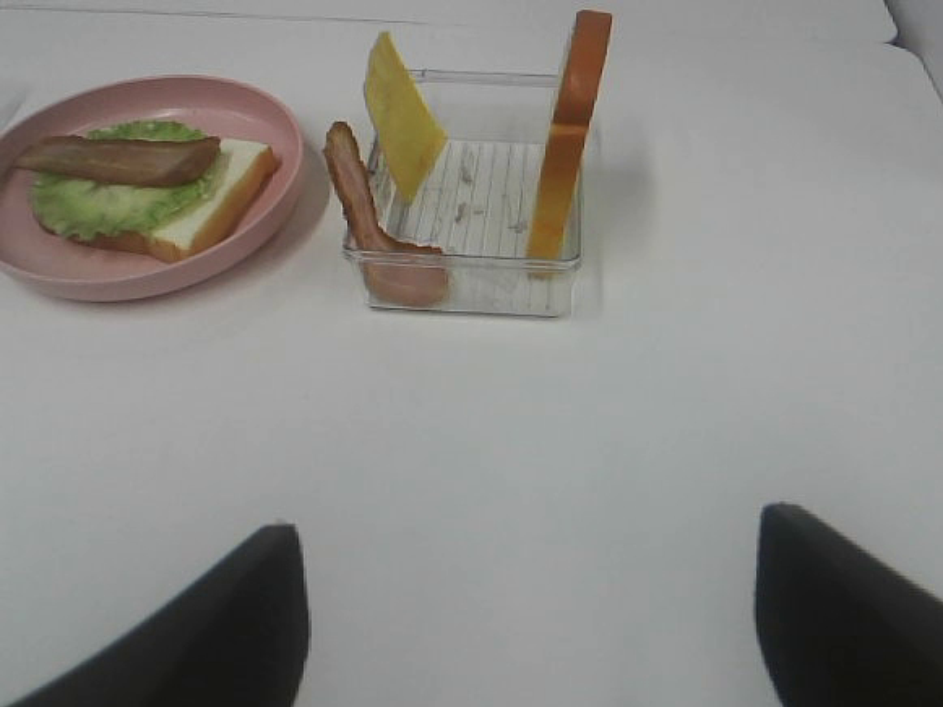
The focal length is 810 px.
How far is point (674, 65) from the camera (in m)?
0.65
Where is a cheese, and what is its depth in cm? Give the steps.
Location: (413, 138)
Endpoints: (370, 57), (428, 173)
Span in the image = sqrt((428 - 370)^2 + (173 - 57)^2) = 130 px
True span ≈ 8.5 cm
Distance from the camera = focal length * true span / span in the image = 810 * 8.5 / 130 = 53.0 cm
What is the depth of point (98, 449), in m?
0.41
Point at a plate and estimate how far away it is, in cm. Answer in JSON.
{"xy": [62, 268], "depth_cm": 49.1}
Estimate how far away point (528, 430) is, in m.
0.42
